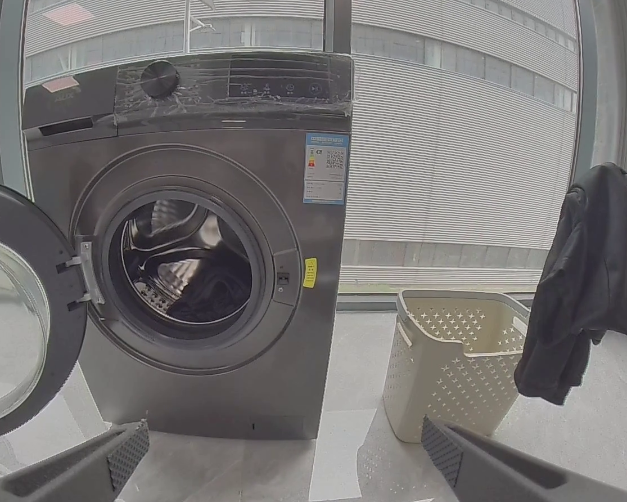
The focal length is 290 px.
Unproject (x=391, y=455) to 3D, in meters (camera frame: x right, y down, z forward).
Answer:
(0.214, 0.516, 0.635)

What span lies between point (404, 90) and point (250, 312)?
113.0 centimetres

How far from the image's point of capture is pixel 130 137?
0.40m

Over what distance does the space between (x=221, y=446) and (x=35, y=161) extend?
76.3 cm

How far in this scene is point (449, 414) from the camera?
2.077ft

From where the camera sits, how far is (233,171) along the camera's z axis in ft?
1.45

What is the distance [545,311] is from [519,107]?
1400 mm

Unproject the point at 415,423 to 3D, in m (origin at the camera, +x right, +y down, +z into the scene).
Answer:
(0.269, 0.428, 0.647)

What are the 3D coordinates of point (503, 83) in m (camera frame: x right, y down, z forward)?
(0.919, -0.809, 1.180)

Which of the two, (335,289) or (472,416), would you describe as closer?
(335,289)

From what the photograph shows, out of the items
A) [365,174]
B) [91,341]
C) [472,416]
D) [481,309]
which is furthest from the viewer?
[365,174]

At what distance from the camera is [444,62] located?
1.12 metres

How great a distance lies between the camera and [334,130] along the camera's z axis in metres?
0.44

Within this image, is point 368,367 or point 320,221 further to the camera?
point 368,367

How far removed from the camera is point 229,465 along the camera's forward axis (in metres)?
0.57

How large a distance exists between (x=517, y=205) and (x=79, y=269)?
1.82m

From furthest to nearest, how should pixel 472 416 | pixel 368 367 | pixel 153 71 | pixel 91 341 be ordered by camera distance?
pixel 368 367
pixel 472 416
pixel 91 341
pixel 153 71

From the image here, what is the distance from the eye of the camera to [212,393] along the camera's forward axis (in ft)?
1.88

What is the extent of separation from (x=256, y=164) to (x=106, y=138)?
10.10 inches

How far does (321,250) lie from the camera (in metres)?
0.49

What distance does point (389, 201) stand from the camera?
51.07 inches

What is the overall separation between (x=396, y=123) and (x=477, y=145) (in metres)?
0.43

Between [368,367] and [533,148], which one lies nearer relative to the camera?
[368,367]
